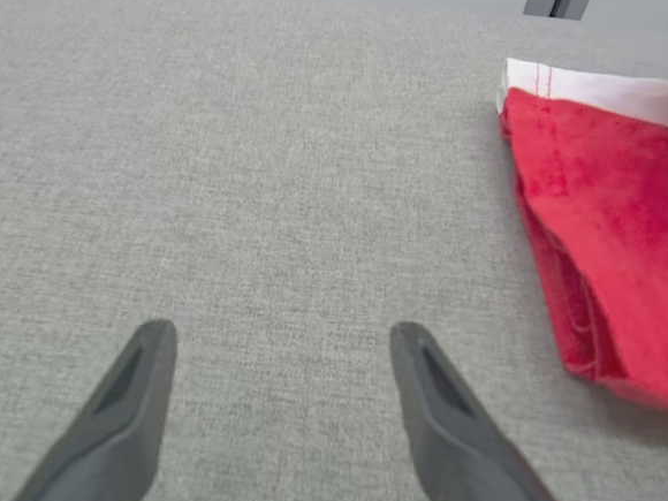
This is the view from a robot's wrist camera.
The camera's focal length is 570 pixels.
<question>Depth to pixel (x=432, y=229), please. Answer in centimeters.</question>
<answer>Depth: 19.2 centimeters.</answer>
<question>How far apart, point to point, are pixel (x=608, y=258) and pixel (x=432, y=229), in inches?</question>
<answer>Close to 2.1 inches.</answer>
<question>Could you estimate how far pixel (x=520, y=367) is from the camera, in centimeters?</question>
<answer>About 15.6 centimeters.</answer>
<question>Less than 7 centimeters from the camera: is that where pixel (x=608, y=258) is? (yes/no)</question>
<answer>No.</answer>
